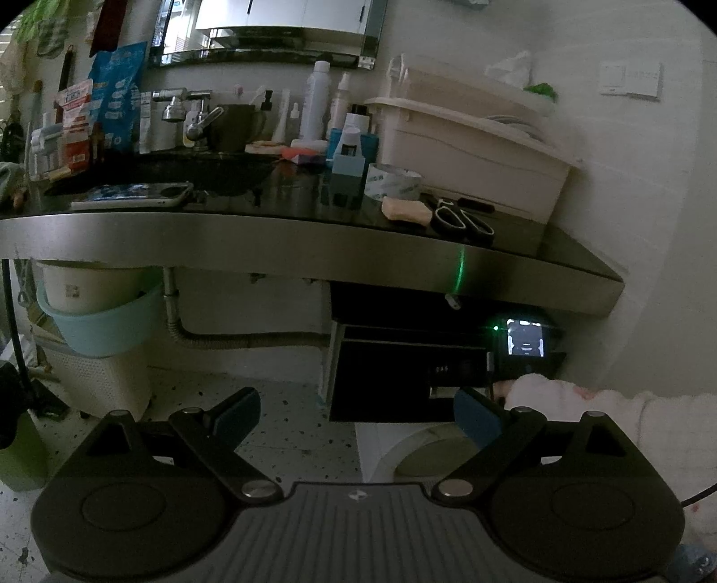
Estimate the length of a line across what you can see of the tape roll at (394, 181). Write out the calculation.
Actual size ~ 8.0 cm
Edge pixels: (366, 179), (421, 190)
Apparent size = sqrt((421 - 366)**2 + (190 - 179)**2) = 56 px
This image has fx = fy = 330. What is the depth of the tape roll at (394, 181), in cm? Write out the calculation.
Distance = focal length * actual size / apparent size = 330 * 8.0 / 56 = 47.1 cm
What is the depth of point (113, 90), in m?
0.513
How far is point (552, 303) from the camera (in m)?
0.438
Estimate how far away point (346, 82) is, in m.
0.631
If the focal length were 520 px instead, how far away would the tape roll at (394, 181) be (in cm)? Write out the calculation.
Distance = focal length * actual size / apparent size = 520 * 8.0 / 56 = 74.3 cm
